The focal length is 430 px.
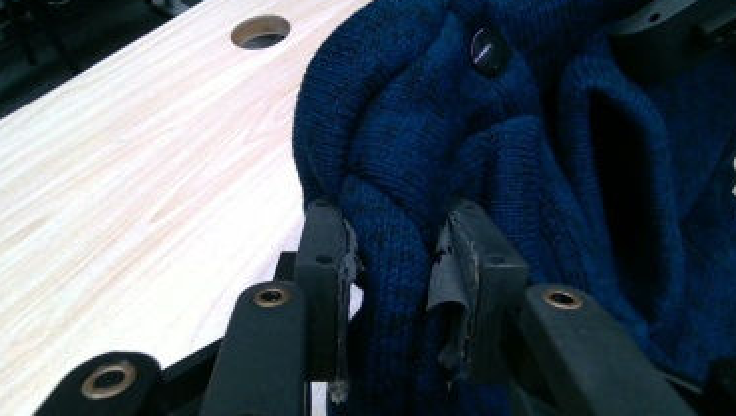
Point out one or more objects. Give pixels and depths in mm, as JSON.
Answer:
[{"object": "dark button", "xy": [490, 52], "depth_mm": 100}]

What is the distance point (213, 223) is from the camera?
0.239 m

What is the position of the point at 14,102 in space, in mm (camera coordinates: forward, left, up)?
(1430, 1205, 360)

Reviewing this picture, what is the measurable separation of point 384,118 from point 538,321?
5.0 centimetres

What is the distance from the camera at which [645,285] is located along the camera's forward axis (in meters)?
0.138

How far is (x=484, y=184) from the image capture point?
100mm

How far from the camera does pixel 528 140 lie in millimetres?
99

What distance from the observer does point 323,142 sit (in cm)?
9.3

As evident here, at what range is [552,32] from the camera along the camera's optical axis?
4.82 inches

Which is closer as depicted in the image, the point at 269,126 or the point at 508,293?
the point at 508,293

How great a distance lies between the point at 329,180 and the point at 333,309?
3.2 centimetres

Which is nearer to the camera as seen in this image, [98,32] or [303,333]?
[303,333]

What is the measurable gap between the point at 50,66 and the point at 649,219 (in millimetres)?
1958

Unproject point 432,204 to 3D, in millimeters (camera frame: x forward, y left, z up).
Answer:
(91, -13, 1)

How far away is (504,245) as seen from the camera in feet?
0.256

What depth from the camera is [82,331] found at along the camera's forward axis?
0.669ft

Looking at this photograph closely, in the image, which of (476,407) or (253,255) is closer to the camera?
(476,407)

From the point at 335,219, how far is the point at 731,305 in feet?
0.608
